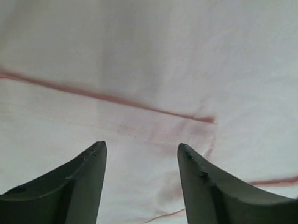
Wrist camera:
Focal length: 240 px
(1) What's the range from the camera to pixel [68, 49]?
Solution: Approximately 164 millimeters.
(2) i need the depth for the sleeve hem @ [102, 112]
Solution: Estimated at 188 millimeters.
(3) Give me the depth of pixel [92, 86].
Solution: Approximately 178 millimeters.
(4) How long would a straight line from pixel [258, 5] to the sleeve hem @ [102, 112] be?
Solution: Best guess: 140 millimeters.
(5) between pixel [178, 117] and pixel [79, 171] which is further from camera
Solution: Pixel [178, 117] is deeper.
